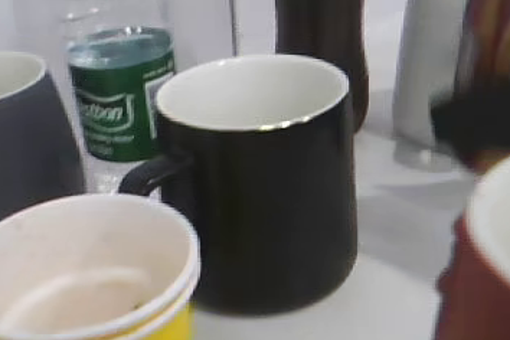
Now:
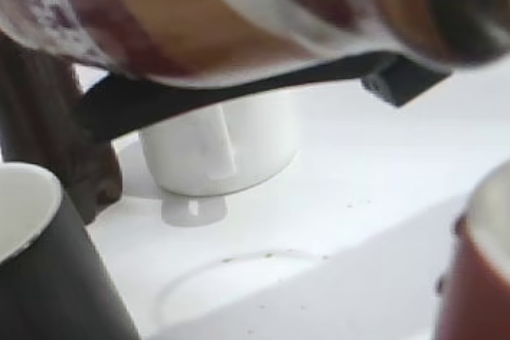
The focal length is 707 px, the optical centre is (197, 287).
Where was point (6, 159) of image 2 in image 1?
hidden
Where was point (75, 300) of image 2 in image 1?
[329, 178]
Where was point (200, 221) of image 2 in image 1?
[429, 168]
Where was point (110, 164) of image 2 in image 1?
[361, 98]
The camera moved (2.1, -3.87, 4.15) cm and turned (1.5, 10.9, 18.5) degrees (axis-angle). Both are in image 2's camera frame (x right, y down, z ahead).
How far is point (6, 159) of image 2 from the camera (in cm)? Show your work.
In image 1: hidden, so can't triangulate
Estimated depth ≈ 30.0 cm
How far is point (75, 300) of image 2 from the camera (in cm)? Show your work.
In image 1: (329, 178)
Lens distortion: small
Without the rotation = (329, 178) rotated by (-1.5, -10.9, -18.5) degrees = (157, 184)
Shift in y = 184 - 300 = -116 px
Pixels from centre = 184 - 287 = -103 px
Depth = (focal length · move down - pixels from centre · move ahead) / shift = (707 · (-3.87) - (-103) · 4.15) / (-116) = (-2736.09 - (-427.45)) / (-116) = -2308.64 / (-116) = 19.9 cm
